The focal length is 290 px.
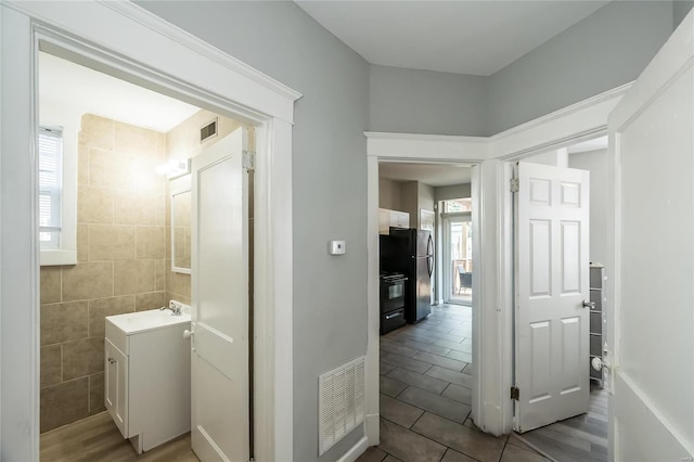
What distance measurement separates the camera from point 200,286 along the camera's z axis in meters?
1.95

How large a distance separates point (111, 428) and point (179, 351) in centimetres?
85

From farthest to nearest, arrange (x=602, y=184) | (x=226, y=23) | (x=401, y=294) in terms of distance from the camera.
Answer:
(x=401, y=294) → (x=602, y=184) → (x=226, y=23)

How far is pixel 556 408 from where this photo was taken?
2.34m

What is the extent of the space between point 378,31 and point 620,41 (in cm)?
133

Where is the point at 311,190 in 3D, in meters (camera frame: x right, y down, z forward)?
(-0.20, -0.23, 1.66)

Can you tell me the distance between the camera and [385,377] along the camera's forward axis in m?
3.19

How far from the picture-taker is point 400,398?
276 centimetres

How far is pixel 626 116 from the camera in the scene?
1132 millimetres

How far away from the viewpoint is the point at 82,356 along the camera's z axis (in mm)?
2432

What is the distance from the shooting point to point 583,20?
1.73 m

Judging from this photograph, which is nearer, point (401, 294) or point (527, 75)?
point (527, 75)

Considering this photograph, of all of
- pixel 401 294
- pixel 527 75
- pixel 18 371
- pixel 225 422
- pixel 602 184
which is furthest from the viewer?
pixel 401 294

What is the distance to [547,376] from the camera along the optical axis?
2303 mm

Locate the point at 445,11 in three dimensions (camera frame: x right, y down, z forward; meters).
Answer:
(0.56, -1.24, 1.64)

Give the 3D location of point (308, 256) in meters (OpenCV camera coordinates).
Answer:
(-0.22, 0.14, 1.64)

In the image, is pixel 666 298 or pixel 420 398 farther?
pixel 420 398

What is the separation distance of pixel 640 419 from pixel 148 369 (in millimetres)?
2747

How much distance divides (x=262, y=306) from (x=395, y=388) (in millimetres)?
2130

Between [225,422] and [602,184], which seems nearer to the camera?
[225,422]

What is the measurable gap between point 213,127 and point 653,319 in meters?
2.66

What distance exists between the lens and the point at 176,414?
2.26 metres

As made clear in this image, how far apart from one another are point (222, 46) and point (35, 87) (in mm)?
677
